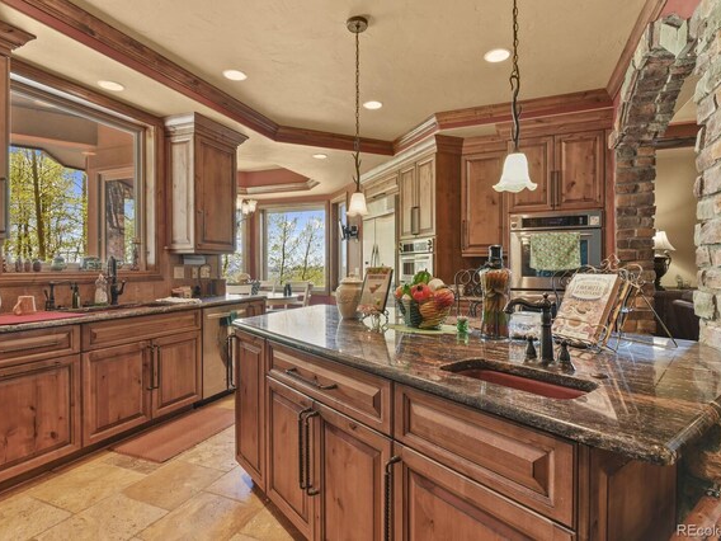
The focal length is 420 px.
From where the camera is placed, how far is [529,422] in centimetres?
85

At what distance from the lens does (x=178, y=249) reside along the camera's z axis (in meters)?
3.69

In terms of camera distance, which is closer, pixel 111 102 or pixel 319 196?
pixel 111 102

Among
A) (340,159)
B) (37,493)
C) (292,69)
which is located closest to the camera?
(37,493)

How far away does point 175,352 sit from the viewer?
10.3 ft

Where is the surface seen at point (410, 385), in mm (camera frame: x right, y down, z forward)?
(134, 309, 1141)

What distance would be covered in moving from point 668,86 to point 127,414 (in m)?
3.90

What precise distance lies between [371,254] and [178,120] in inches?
117

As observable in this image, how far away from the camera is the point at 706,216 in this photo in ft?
4.85

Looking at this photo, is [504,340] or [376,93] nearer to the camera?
[504,340]

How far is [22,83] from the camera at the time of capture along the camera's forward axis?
107 inches

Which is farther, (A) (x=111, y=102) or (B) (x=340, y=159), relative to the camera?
(B) (x=340, y=159)

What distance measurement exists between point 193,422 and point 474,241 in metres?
2.99

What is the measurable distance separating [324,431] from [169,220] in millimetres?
2892

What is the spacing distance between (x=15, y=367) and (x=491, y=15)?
3.23m

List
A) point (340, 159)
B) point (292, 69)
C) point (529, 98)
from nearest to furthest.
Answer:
point (292, 69) < point (529, 98) < point (340, 159)

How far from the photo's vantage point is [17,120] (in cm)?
273

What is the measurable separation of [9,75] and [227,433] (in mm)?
2551

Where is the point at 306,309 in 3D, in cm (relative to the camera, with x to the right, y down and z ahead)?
(-35, 25, 274)

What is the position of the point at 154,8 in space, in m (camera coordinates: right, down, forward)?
(-1.15, -1.46, 2.34)

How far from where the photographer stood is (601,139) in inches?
144

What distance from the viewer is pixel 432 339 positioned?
5.30ft

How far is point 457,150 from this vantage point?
4308 mm
